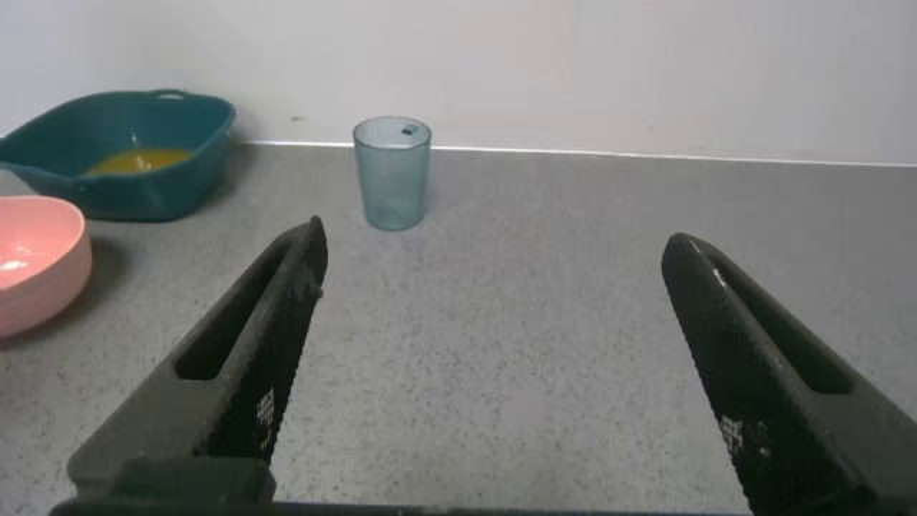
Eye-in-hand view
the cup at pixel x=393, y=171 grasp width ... 7 centimeters
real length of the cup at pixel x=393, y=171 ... 13 centimeters
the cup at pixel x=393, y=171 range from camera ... 49 centimeters
